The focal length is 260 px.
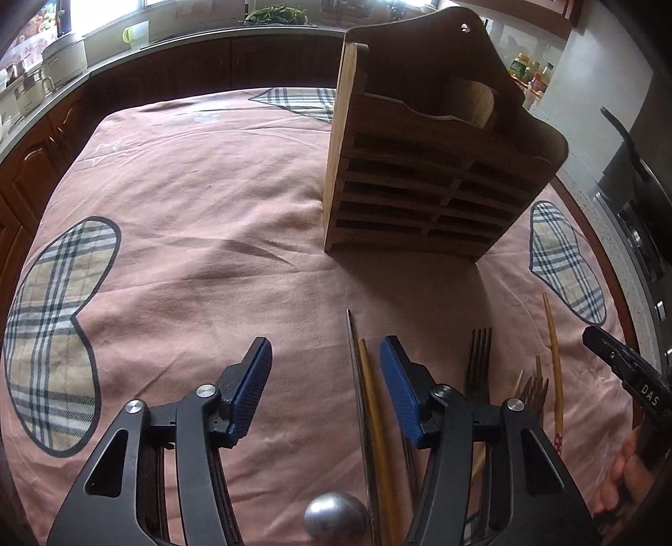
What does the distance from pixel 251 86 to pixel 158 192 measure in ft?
3.49

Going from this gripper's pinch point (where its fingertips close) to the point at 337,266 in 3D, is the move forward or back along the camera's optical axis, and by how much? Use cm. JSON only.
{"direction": "forward", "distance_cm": 5.2}

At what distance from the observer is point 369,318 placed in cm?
16.5

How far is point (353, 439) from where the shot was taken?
0.410 ft

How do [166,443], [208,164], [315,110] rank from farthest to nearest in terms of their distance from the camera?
[315,110] → [208,164] → [166,443]

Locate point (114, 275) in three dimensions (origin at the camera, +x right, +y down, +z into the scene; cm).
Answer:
(-15.7, 0.0, 14.9)

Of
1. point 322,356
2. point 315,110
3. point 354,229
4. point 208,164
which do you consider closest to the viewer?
point 322,356

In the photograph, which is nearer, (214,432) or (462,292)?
(214,432)

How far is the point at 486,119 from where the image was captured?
0.09 m

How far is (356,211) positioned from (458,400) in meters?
0.12

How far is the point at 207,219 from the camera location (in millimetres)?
186

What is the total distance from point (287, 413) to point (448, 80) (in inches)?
8.87

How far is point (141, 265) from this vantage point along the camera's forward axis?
15.7cm

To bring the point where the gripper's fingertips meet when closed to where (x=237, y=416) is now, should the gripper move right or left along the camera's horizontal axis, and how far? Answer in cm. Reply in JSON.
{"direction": "left", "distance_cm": 2.7}

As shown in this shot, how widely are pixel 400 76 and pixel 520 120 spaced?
97 mm

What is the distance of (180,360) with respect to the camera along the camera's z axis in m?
0.13

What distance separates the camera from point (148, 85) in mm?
724

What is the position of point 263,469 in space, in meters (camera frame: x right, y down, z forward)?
(-0.032, 0.104, 0.108)

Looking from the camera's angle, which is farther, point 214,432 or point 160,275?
point 160,275

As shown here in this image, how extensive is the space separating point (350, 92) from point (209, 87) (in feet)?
3.92

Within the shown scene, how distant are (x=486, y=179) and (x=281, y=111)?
0.28m

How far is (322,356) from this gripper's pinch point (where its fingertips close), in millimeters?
22

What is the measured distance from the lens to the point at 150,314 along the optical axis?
0.461 ft

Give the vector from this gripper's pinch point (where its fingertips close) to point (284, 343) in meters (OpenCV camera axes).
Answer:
(-0.023, 0.005, 0.018)

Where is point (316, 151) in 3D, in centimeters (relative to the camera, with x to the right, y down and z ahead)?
(-0.8, -12.9, 24.8)

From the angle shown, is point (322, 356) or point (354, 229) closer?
point (322, 356)

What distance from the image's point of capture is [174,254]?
166 mm
